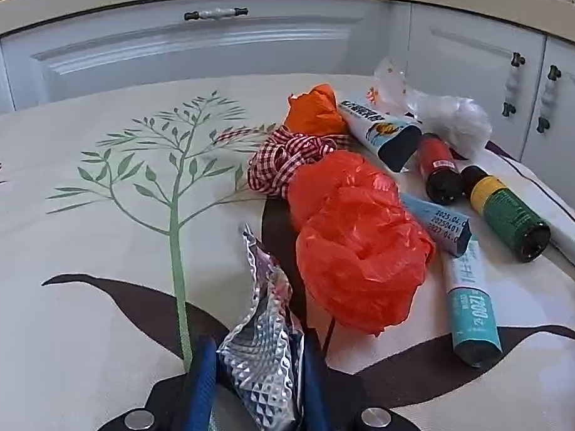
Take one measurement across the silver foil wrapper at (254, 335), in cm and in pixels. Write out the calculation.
Physical span ≈ 2.4 cm
Endpoints: (228, 334), (303, 337)
Apparent span = √((303 - 228)² + (337 - 334)²) = 75 px
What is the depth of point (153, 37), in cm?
59.1
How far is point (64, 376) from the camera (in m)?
0.120
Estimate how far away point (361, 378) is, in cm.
12.0
